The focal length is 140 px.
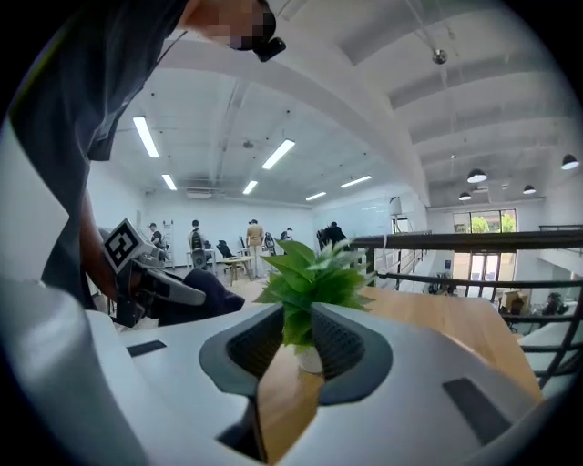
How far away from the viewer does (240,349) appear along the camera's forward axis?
0.197 ft

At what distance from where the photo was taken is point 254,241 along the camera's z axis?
134.72 inches

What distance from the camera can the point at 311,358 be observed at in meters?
0.269

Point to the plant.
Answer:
(314, 278)

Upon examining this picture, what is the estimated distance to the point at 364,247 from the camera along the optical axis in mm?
863

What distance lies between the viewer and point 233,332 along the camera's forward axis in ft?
0.206
